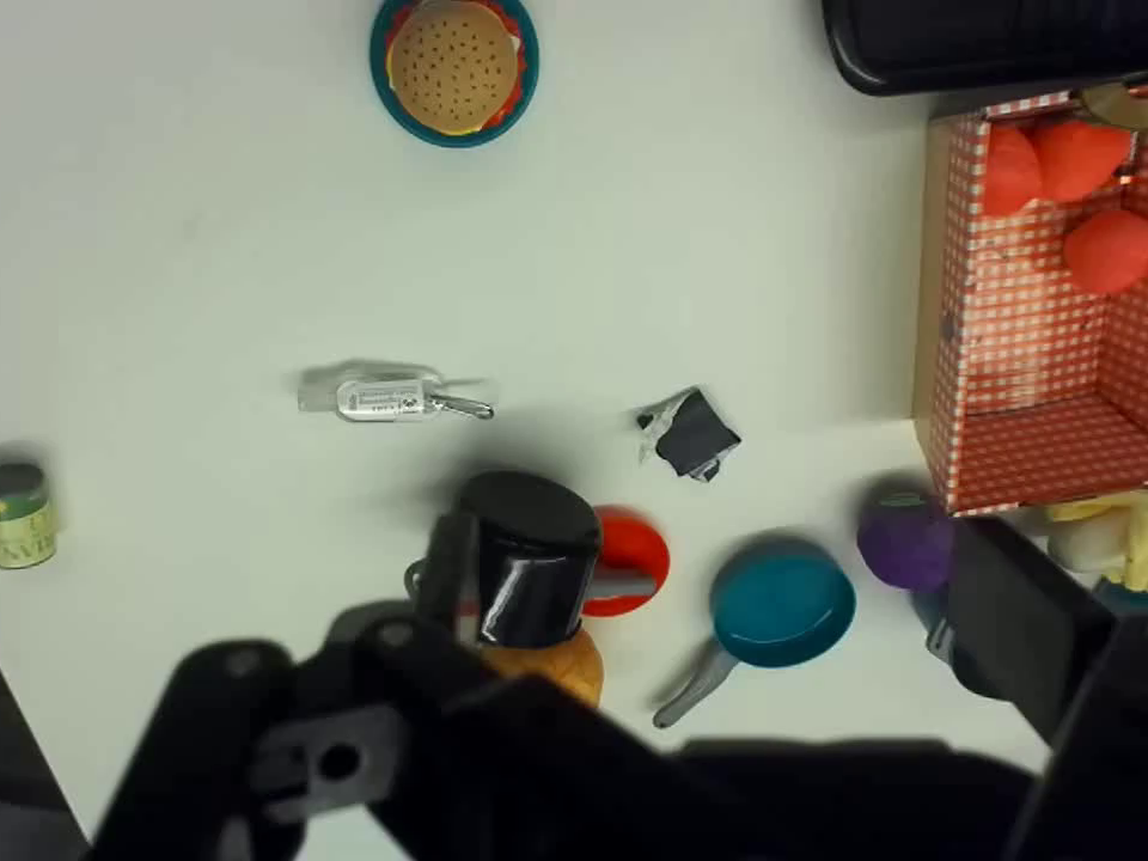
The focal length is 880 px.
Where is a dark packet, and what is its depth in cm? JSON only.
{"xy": [695, 434], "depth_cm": 65.1}
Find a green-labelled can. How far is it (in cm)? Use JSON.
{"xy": [16, 516], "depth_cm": 59.3}
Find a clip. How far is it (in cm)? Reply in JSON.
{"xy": [464, 407], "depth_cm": 63.0}
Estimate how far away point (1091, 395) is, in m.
0.668
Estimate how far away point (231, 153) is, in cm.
53.7
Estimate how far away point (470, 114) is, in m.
0.471
